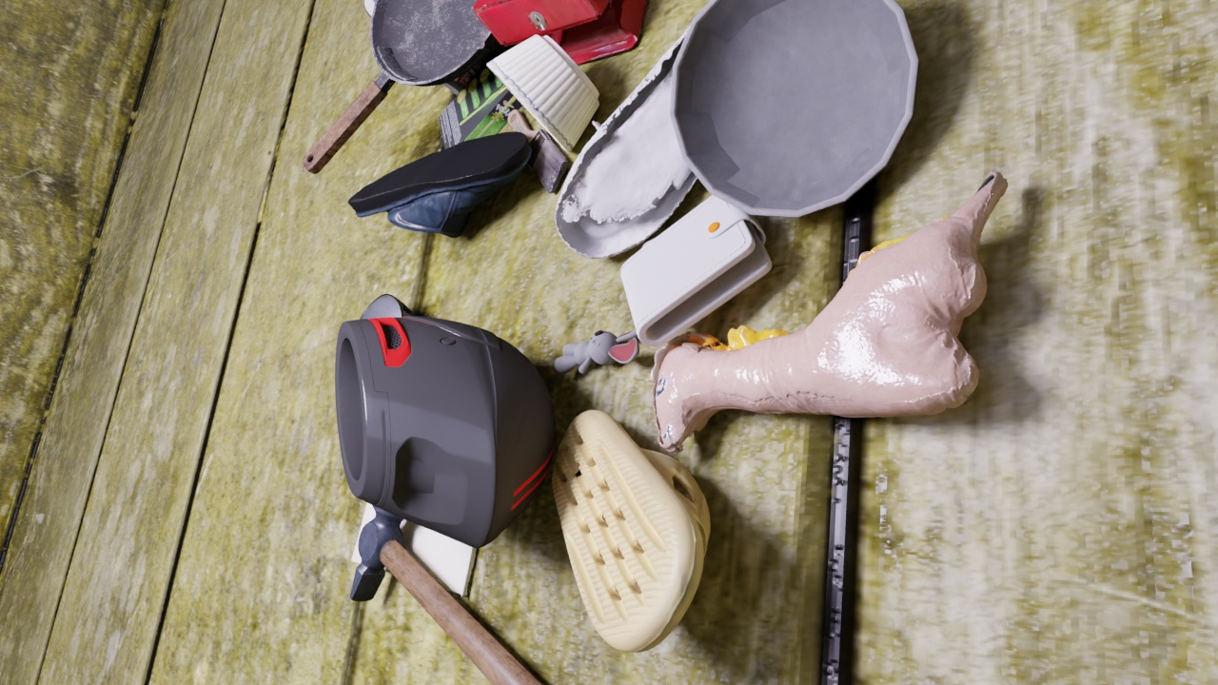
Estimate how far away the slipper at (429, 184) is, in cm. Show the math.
Opposite edges: (358, 216), (529, 140)
Actual span across the line of sight ≈ 20.9 cm
Span in pixels = √((529 − 358)² + (216 − 140)²) = 187 px
Focal length ≈ 870 px
Distance = focal length × actual span ÷ span in pixels = 870 × 20.9 ÷ 187 = 97.2 cm
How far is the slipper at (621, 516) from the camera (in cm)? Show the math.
Opposite edges: (589, 410), (649, 649)
Actual span across the line of sight ≈ 18.0 cm
Span in pixels = √((649 − 589)² + (649 − 410)²) = 246 px
Distance = focal length × actual span ÷ span in pixels = 870 × 18.0 ÷ 246 = 63.7 cm
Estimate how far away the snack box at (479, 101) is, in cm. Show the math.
Opposite edges: (498, 79), (443, 148)
Actual span across the line of sight ≈ 10.3 cm
Span in pixels = √((498 − 443)² + (148 − 79)²) = 88 px
Distance = focal length × actual span ÷ span in pixels = 870 × 10.3 ÷ 88 = 101.8 cm
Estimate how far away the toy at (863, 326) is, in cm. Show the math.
Opposite edges: (660, 444), (1003, 177)
Actual span across the line of sight ≈ 29.5 cm
Span in pixels = √((1003 − 660)² + (444 − 177)²) = 435 px
Distance = focal length × actual span ÷ span in pixels = 870 × 29.5 ÷ 435 = 59.0 cm
